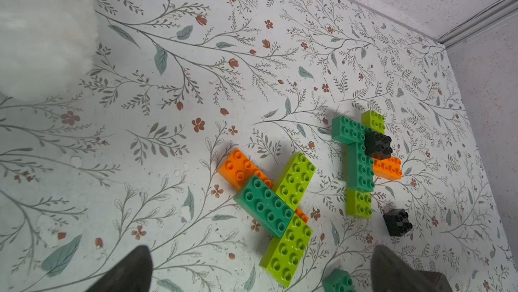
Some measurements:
Does the lime green brick at (286, 250) have a width larger than 5.1 centimeters? (Y/N)

N.

For the log: distance between the lime green brick at (286, 250) and the orange brick at (238, 169) (centimetres)? Round it.

10

Depth estimate for the orange brick at (238, 169), please. Measure in centimetres. Round it.

28

